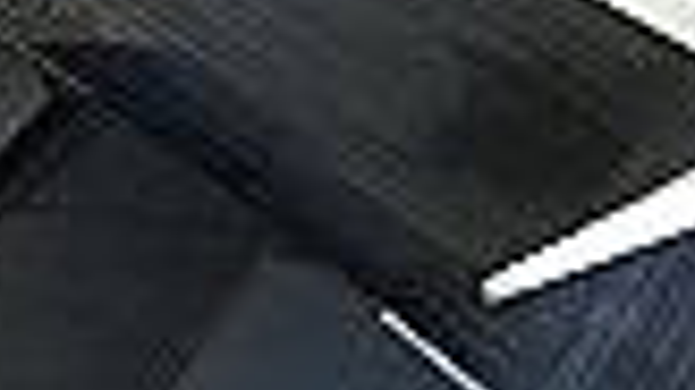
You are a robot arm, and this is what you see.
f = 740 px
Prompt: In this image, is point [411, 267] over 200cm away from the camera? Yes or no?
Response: No

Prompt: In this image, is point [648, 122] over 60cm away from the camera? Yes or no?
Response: Yes

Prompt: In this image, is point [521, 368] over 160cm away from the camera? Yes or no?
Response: No

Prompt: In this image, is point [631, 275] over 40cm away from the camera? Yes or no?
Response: Yes

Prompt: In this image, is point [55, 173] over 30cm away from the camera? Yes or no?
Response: Yes

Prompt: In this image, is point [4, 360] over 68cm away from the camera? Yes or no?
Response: No

